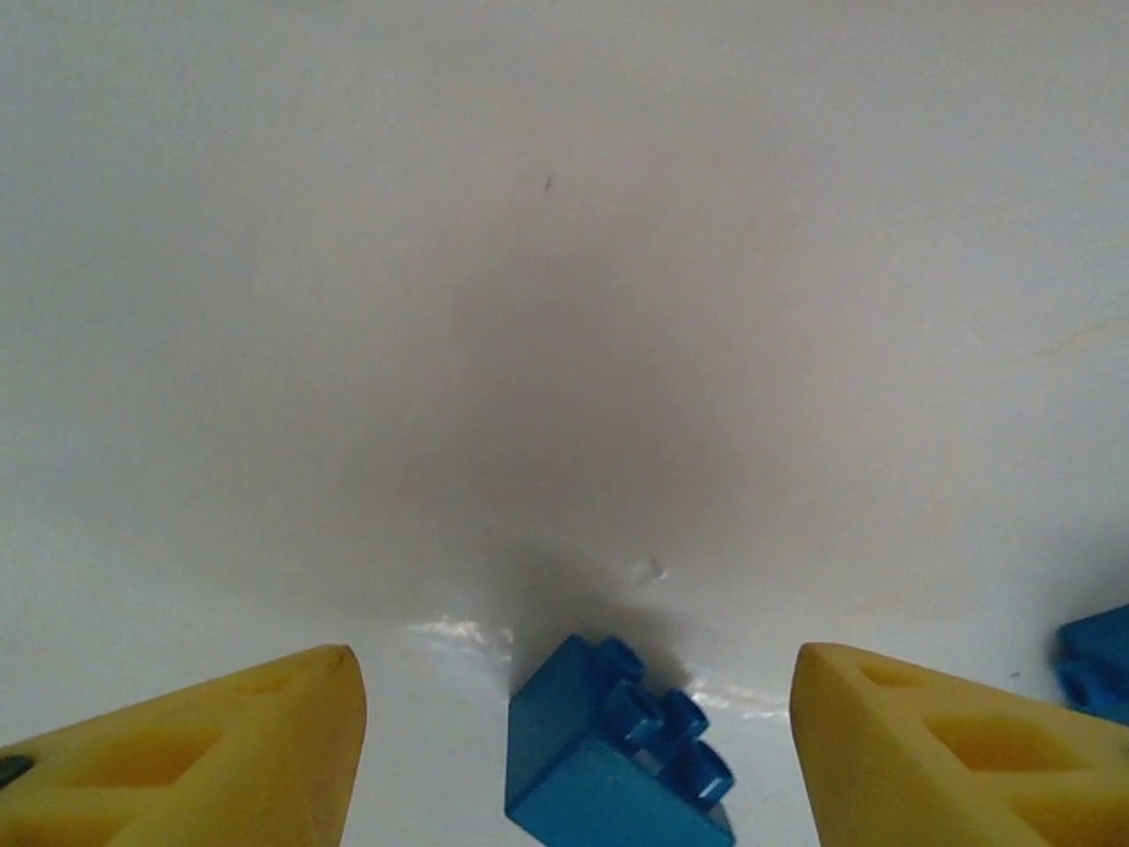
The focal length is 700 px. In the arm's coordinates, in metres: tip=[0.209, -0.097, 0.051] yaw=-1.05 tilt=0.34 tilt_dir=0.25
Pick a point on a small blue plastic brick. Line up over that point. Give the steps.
Small blue plastic brick: at (609, 768)
Spot straight below the gripper: (557, 585)
Gap right in the picture: about 0.004 m
Gap up in the picture: about -0.016 m
Picture right, in the arm's axes = (cos(yaw), sin(yaw)) = (cos(-1.05), sin(-1.05)) = (0.498, -0.867)
Picture up, in the arm's axes = (-sin(yaw), cos(yaw)) = (0.867, 0.498)
Move = gap right * picture right + gap up * picture up = 0.004 * (0.498, -0.867) + (-0.016) * (0.867, 0.498) = (-0.012, -0.011) m
Target = tip + move = (0.209, -0.097) + (-0.012, -0.011) = (0.197, -0.108) m
Distance to move = sqrt((-0.012)^2 + (-0.011)^2) = 0.016 m
Lined up already (within 0.02 m)? 0.016 < 0.02, so yes
